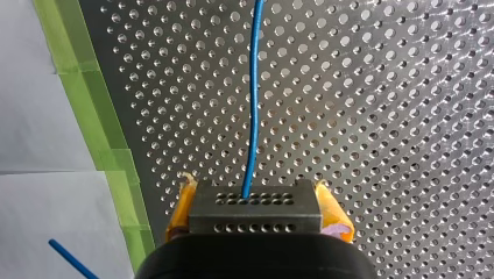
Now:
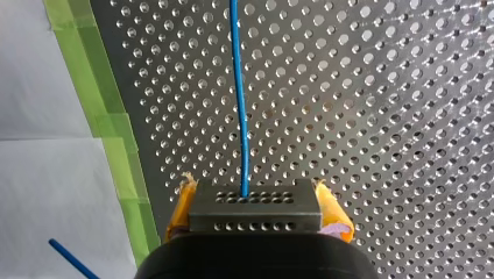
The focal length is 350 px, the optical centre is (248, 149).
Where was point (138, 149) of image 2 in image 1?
[139, 181]
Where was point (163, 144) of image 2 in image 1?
[163, 176]
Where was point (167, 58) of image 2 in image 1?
[167, 100]
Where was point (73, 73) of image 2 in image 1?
[78, 113]
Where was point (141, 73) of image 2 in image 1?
[143, 113]
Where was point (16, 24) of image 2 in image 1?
[22, 68]
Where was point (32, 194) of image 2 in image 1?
[34, 222]
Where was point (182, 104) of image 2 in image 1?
[181, 140]
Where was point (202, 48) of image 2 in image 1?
[200, 92]
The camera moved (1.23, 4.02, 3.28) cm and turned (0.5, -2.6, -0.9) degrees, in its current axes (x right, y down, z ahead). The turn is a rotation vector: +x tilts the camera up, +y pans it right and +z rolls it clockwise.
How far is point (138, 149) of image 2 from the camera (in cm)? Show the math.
Match in image 1: (139, 181)
Lens distortion: small
With the camera's turn undone = (139, 181) rotated by (-0.5, 2.6, 0.9) degrees = (156, 182)
Shift in y = 182 - 149 = 33 px
Pixels from centre = 182 - 149 = 33 px
Depth = (focal length * move down - pixels from centre * move ahead) / shift = (350 * 4.02 - 33 * 3.28) / 33 = (1407 - 108.24) / 33 = 1298.76 / 33 = 39.4 cm
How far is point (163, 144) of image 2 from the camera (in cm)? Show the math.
Match in image 1: (163, 176)
Lens distortion: small
With the camera's turn undone = (163, 176) rotated by (-0.5, 2.6, 0.9) degrees = (179, 178)
Shift in y = 178 - 144 = 34 px
Pixels from centre = 178 - 149 = 29 px
Depth = (focal length * move down - pixels from centre * move ahead) / shift = (350 * 4.02 - 29 * 3.28) / 34 = (1407 - 95.12) / 34 = 1311.88 / 34 = 38.6 cm
